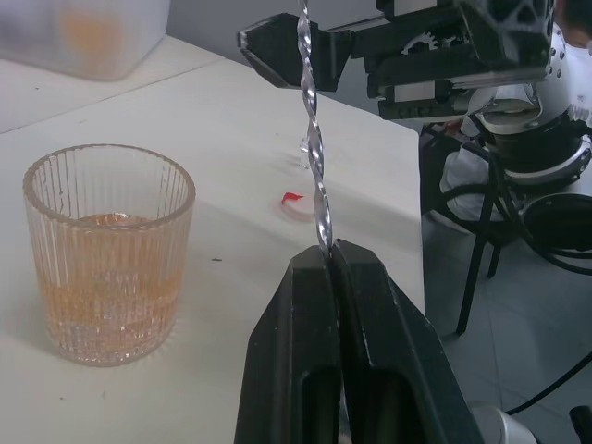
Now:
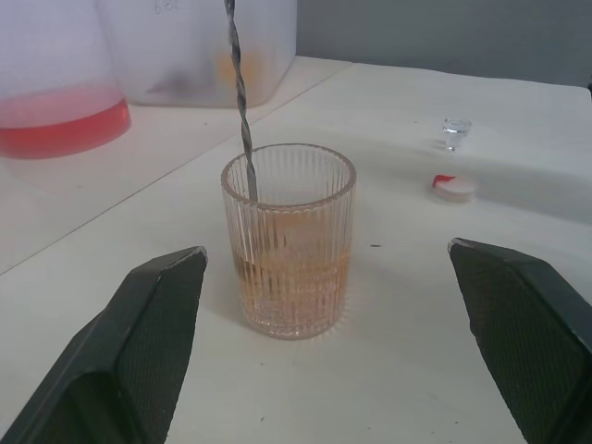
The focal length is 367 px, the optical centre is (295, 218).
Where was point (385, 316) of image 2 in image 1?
[214, 339]
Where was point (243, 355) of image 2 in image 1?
[38, 389]
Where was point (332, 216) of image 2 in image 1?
[160, 241]
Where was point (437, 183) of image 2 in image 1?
[286, 201]
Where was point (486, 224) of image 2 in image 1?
hidden
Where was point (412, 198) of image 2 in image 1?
[260, 213]
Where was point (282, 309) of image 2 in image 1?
[95, 335]
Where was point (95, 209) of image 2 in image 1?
out of view
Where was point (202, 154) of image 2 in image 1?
[25, 127]
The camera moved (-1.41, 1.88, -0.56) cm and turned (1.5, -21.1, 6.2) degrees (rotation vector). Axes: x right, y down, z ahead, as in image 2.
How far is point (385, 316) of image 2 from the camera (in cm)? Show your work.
Same point in image 1: (214, 339)
Lens distortion: small
With the camera's turn undone = (214, 339) rotated by (-1.5, 21.1, -6.2) degrees = (365, 350)
Disparity in y = 350 - 316 = 34 px
Pixels from centre = 350 - 218 = 132 px
Depth = (focal length * move down - pixels from centre * move ahead) / disparity = (367 * 1.88 - 132 * (-0.56)) / 34 = (689.96 - (-73.92)) / 34 = 763.88 / 34 = 22.5 cm
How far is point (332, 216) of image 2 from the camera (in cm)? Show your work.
Same point in image 1: (160, 241)
Lens distortion: small
With the camera's turn undone = (160, 241) rotated by (-1.5, 21.1, -6.2) degrees = (304, 256)
Disparity in y = 256 - 216 = 40 px
Pixels from centre = 256 - 218 = 38 px
Depth = (focal length * move down - pixels from centre * move ahead) / disparity = (367 * 1.88 - 38 * (-0.56)) / 40 = (689.96 - (-21.28)) / 40 = 711.24 / 40 = 17.8 cm
